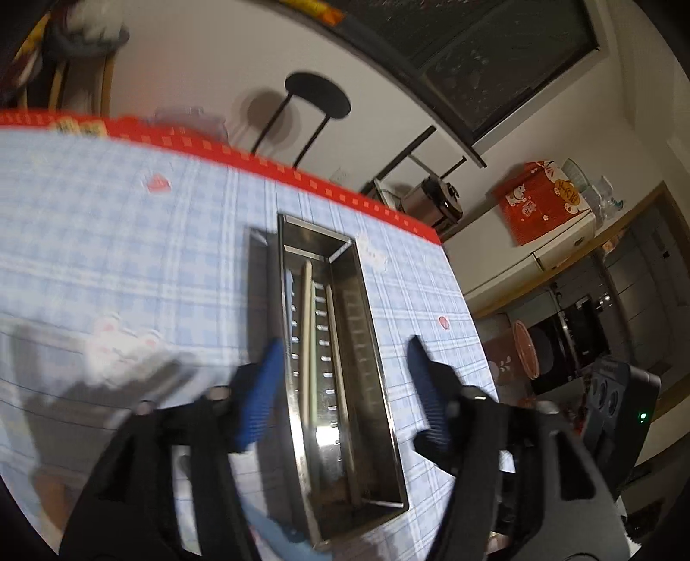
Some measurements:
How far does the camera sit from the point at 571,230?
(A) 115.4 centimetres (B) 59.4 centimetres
A

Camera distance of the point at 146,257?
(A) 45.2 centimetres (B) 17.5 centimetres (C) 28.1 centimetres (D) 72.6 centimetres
B

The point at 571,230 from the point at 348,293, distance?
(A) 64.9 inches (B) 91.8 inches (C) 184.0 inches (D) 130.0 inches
A

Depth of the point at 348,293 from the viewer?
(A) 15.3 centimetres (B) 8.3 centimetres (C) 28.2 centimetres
C

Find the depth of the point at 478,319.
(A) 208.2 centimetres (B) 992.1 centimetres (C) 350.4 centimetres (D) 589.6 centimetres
A

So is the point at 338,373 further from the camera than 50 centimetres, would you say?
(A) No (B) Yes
A

